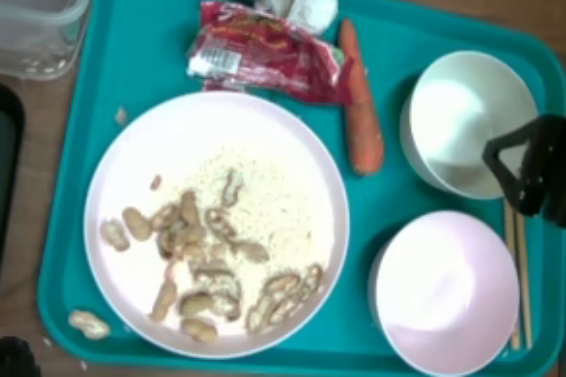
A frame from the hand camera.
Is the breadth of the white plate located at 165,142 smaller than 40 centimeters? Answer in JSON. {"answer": true}
